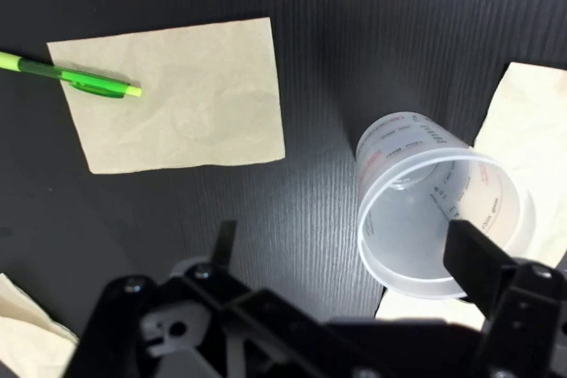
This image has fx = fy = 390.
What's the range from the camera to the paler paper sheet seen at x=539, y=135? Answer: 11.1 in
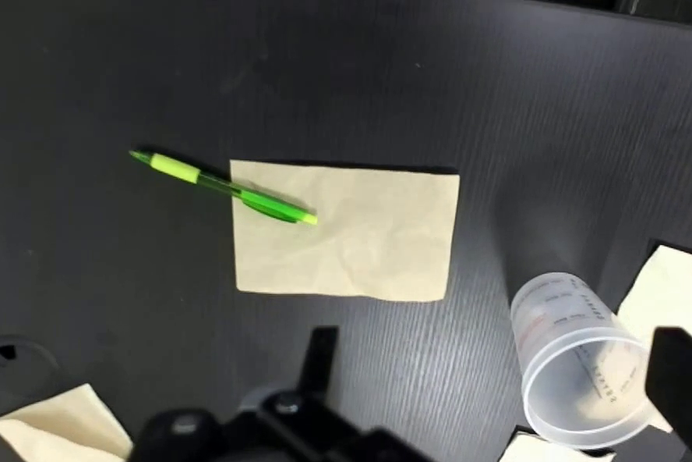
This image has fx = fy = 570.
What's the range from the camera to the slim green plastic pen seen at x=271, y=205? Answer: 16.4 in
